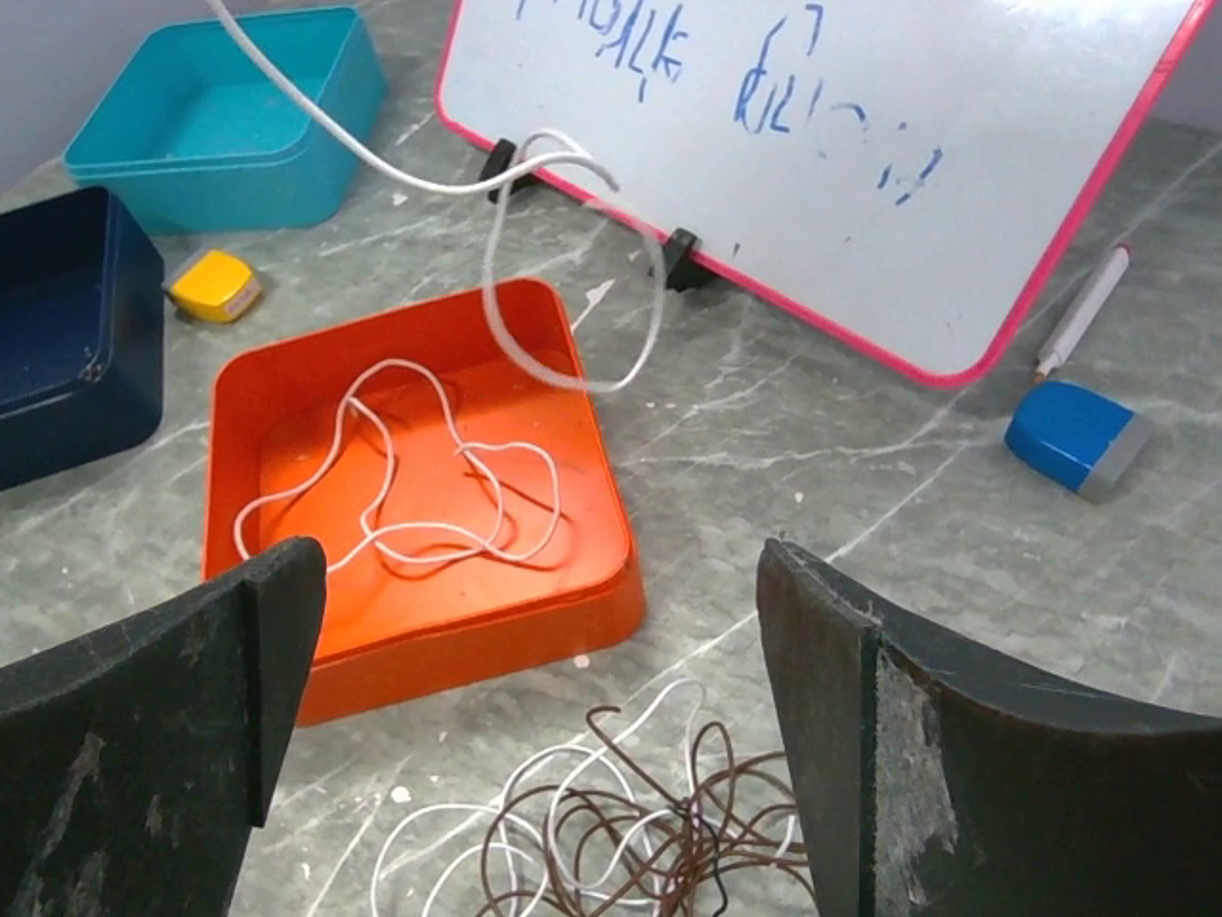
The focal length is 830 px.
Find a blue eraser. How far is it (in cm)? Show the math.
Location: (1075, 434)
Opposite edges: (1055, 480), (1098, 395)
Span in the image = sqrt((1098 - 1055)^2 + (480 - 395)^2) = 95 px
True span ≈ 4.6 cm
Distance = focal length * true span / span in the image = 830 * 4.6 / 95 = 40.2 cm
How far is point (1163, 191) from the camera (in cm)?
48.0
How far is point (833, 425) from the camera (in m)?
0.421
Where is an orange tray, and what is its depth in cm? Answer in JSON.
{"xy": [434, 629], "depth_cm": 32.9}
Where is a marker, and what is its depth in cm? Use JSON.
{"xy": [1110, 272], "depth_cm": 43.8}
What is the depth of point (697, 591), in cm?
38.2
